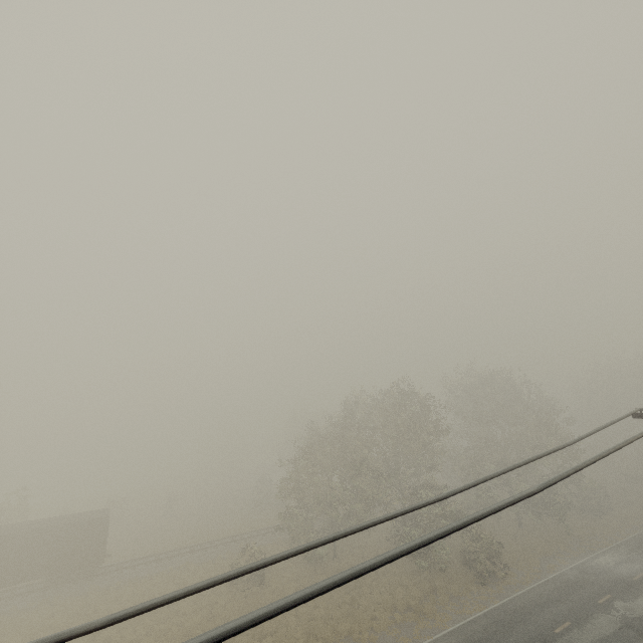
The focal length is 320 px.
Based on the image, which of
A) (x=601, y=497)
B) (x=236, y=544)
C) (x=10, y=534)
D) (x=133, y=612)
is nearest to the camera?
(x=133, y=612)

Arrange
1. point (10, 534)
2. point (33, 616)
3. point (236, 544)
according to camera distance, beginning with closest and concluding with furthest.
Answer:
point (33, 616)
point (10, 534)
point (236, 544)

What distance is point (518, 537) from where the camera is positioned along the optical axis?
1246 inches

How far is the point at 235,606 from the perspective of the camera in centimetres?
2275

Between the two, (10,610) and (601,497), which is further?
(601,497)

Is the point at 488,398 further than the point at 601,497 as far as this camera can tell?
No

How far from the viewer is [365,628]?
19312mm

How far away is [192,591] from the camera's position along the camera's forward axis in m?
2.88

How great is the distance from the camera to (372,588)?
78.7ft

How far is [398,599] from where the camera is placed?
869 inches

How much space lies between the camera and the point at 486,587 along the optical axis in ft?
76.4

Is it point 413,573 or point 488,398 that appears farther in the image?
point 488,398

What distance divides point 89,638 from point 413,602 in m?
20.8

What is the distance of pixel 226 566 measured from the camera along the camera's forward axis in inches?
1149

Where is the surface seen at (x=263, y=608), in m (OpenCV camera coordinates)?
(-0.36, 1.79, 2.00)
